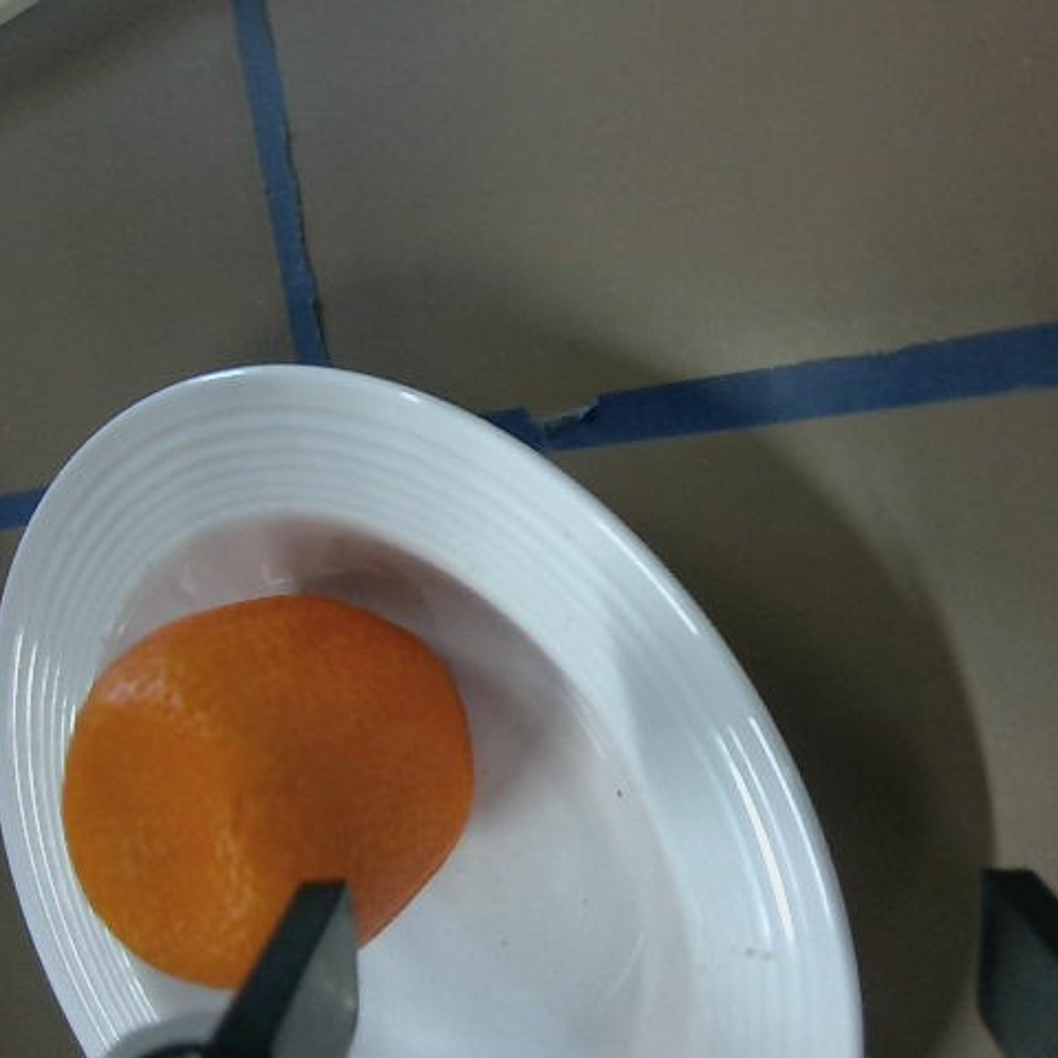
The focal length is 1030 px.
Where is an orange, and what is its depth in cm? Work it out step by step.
Location: (267, 748)
Edge pixels: (71, 851), (464, 713)
Apparent size = sqrt((464 - 71)^2 + (851 - 713)^2) = 417 px
Real size: about 7.6 cm
Depth = focal length * real size / apparent size = 1030 * 7.6 / 417 = 18.8 cm
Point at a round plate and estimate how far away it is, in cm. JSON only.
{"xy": [635, 893], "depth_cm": 20.4}
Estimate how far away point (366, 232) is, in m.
0.219
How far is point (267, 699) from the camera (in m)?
0.181
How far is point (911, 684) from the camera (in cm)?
18.1
